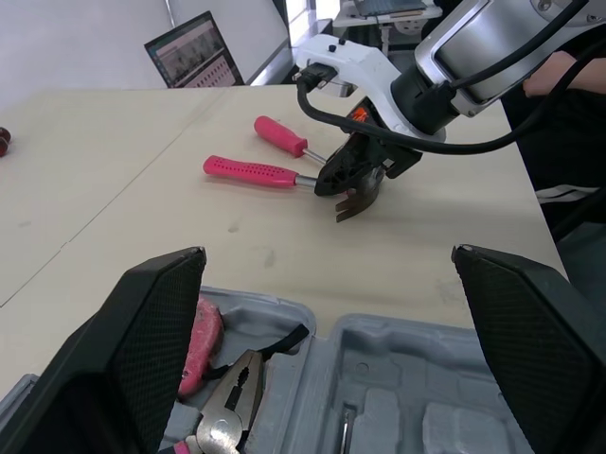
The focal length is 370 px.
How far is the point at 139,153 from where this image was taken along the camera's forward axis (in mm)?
468

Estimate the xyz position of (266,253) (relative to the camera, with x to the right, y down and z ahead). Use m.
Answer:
(-0.028, 0.019, 0.290)

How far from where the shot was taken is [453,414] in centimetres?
17.3

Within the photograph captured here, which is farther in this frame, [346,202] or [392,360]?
[346,202]

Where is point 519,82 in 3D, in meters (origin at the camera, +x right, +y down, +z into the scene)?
(0.129, -0.087, 0.219)

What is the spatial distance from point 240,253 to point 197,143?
22.7cm

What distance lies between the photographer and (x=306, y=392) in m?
0.184

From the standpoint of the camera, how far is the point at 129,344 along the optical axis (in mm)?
61

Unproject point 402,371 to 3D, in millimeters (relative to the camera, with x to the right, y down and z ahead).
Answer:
(52, 74, 193)

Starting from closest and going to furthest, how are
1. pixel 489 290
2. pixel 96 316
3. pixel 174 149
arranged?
pixel 96 316 → pixel 489 290 → pixel 174 149

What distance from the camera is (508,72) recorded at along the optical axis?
21.3 cm

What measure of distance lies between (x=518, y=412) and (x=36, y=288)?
0.338 metres

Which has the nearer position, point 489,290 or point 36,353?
point 489,290

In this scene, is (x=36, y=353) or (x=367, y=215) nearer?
(x=36, y=353)

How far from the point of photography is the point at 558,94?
22.1 centimetres

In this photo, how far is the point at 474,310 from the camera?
3.60 inches

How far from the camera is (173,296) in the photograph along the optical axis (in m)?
0.079

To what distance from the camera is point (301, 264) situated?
275mm

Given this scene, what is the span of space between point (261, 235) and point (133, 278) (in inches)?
9.31

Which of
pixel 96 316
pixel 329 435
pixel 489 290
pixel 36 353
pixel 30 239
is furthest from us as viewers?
pixel 30 239

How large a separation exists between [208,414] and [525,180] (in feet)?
1.022

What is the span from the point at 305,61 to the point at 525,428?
25.1 centimetres

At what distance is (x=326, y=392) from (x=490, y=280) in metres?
0.122
